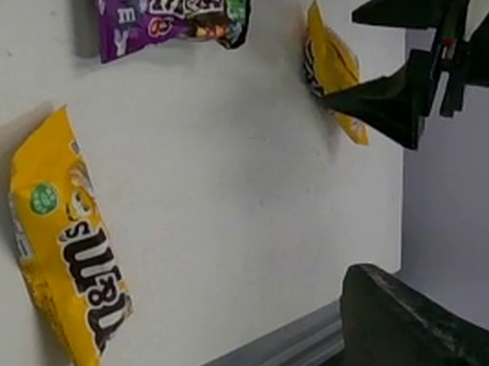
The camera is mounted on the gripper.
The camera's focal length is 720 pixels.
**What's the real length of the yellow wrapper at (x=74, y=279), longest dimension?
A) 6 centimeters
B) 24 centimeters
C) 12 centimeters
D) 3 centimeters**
C)

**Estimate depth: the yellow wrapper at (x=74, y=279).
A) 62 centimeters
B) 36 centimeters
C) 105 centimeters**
B)

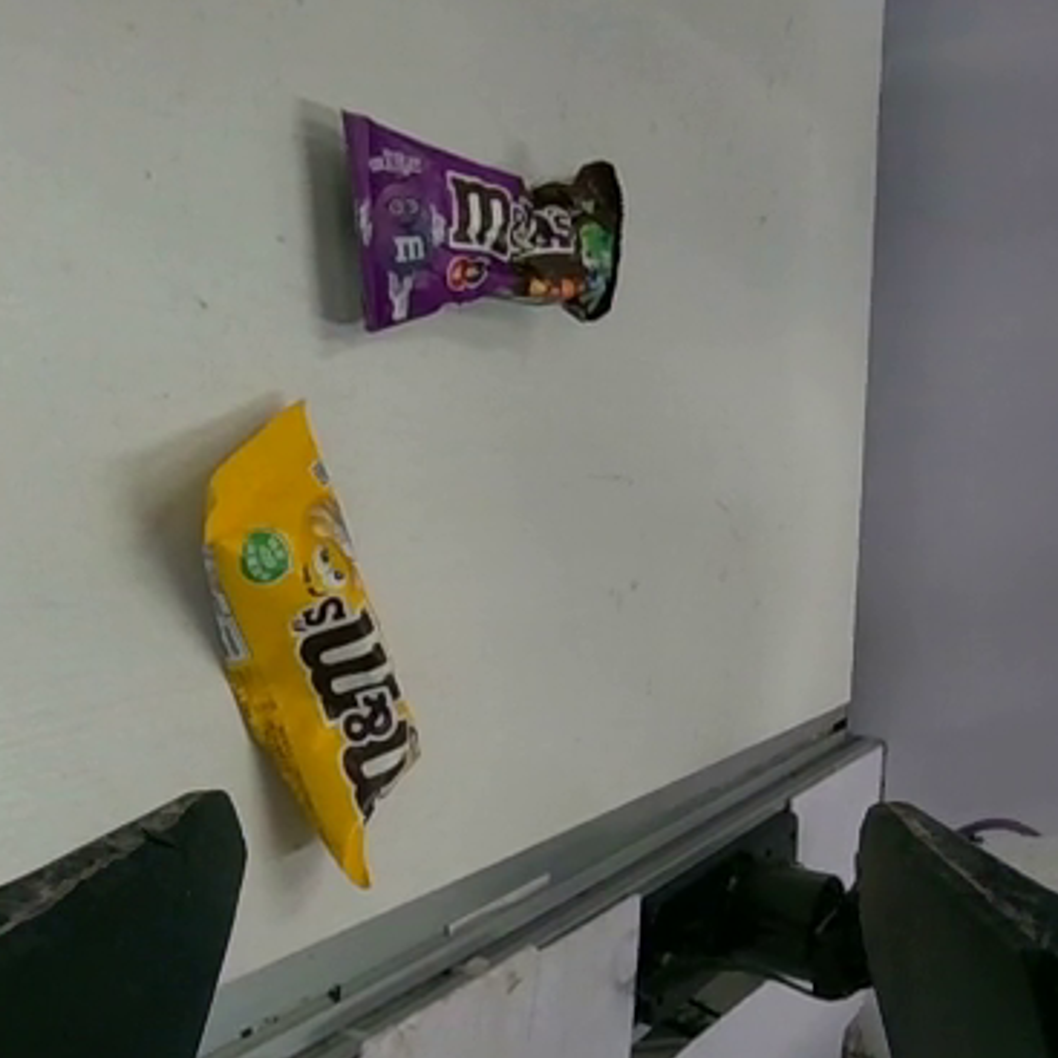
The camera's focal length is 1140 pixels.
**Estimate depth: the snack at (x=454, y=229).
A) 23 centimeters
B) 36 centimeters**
B)

